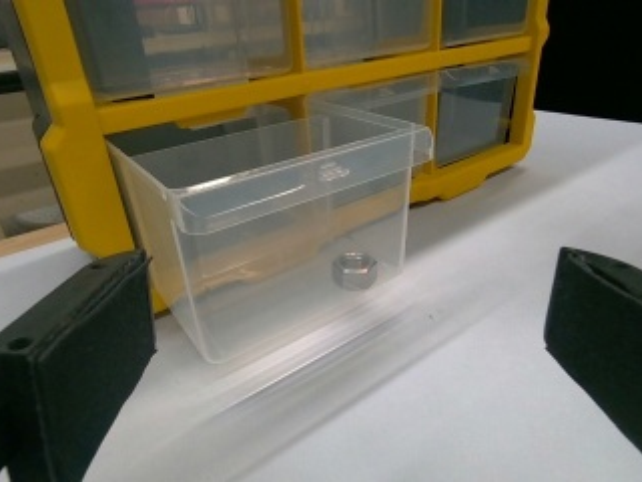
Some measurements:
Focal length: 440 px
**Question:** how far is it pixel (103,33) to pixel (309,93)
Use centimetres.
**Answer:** Approximately 11.7 cm.

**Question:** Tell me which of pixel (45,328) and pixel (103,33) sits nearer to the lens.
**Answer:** Pixel (45,328).

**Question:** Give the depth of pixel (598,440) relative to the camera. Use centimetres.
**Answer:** Approximately 17.1 cm.

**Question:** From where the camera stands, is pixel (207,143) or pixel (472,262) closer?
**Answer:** Pixel (207,143).

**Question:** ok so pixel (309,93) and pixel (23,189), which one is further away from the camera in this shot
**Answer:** Pixel (23,189).

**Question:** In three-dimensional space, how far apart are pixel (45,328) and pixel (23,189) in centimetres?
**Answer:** Approximately 141.9 cm.

